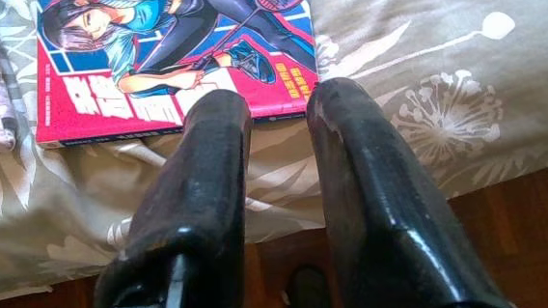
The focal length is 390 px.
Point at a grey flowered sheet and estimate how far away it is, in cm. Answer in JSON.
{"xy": [446, 5], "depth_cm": 27.5}
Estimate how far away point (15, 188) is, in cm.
26.4
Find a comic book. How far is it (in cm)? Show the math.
Pixel: (148, 29)
Endpoints: (38, 52), (309, 16)
Size in pixels = √((309 - 38)² + (52 - 16)²) = 273 px
Real size ≈ 19.4 cm
Depth = focal length · real size / size in pixels = 390 · 19.4 / 273 = 27.7 cm
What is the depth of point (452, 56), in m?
0.27
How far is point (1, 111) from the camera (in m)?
0.26
